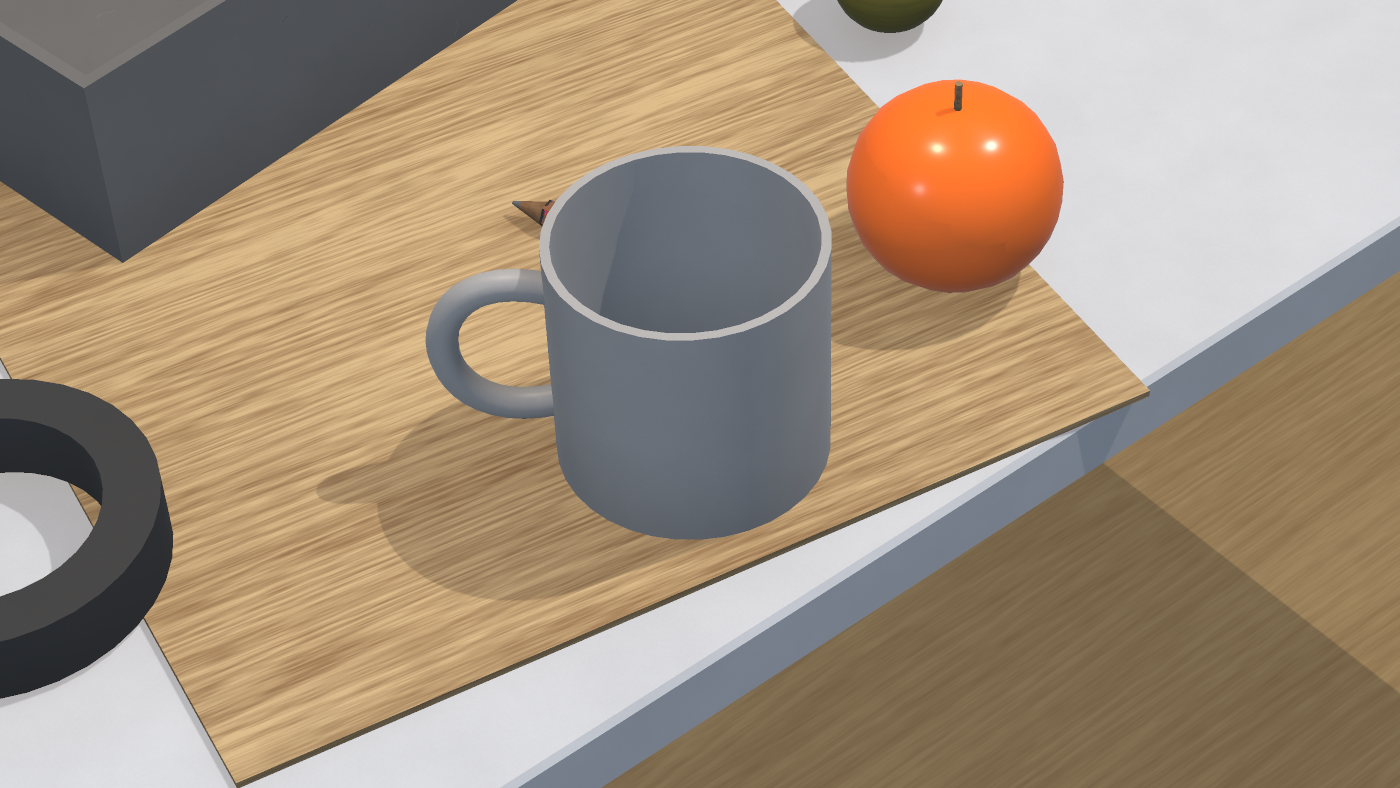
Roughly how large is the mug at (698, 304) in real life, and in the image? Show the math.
Actual size ≈ 11.6 cm
Endpoints: (562, 471), (800, 181)
Apparent size = √((800 - 562)² + (471 - 181)²) = 375 px
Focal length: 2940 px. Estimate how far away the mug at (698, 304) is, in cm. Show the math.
Distance from the camera = focal length × actual size / apparent size = 2940 × 11.6 / 375 = 90.9 cm
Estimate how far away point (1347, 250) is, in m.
0.983
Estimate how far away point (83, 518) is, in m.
0.911
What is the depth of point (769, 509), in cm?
89.4
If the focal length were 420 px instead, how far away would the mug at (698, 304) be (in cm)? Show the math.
Distance from the camera = focal length × actual size / apparent size = 420 × 11.6 / 375 = 13.0 cm
